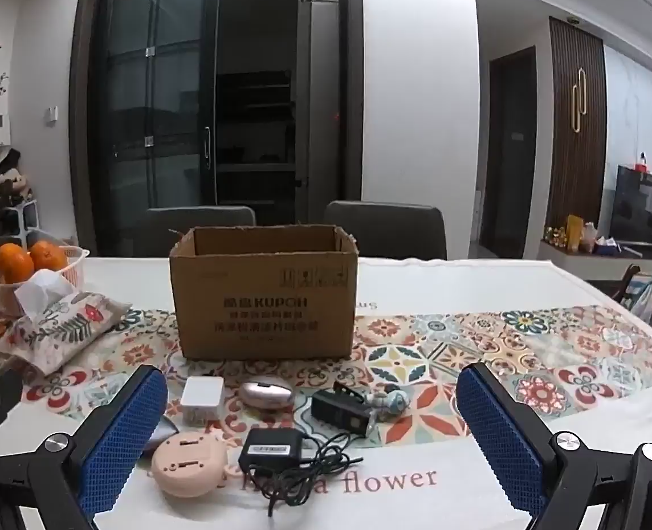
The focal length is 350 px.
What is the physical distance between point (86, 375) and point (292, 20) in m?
2.78

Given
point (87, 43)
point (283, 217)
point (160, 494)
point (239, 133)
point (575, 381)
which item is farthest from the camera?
point (283, 217)

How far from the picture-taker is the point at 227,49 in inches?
97.21

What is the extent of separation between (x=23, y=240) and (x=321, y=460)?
80.63 inches

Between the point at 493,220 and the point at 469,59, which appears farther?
the point at 493,220

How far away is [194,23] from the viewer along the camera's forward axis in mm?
1400

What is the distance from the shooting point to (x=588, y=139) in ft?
7.26

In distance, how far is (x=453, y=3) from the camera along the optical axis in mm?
1309

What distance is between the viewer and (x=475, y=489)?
254mm

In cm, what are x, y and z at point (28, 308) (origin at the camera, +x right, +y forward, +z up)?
(-42.2, 36.4, -6.2)

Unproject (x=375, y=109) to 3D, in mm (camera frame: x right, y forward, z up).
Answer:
(235, 1497, 713)

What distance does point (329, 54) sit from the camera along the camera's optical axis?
1.59m

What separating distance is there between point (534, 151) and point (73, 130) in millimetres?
3405

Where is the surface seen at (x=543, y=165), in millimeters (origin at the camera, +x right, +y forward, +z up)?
(1837, 2457, 829)

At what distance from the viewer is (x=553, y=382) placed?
393mm

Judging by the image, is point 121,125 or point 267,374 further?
point 121,125

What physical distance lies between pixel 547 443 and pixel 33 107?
2.36m

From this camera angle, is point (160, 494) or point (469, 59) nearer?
point (160, 494)

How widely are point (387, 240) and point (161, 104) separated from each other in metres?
1.37

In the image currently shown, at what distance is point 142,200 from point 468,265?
1647 millimetres

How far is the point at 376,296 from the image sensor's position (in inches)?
26.10

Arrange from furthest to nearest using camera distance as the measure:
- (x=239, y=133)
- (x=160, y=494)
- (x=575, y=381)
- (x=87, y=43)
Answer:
1. (x=239, y=133)
2. (x=87, y=43)
3. (x=575, y=381)
4. (x=160, y=494)

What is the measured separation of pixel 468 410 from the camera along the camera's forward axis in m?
0.10
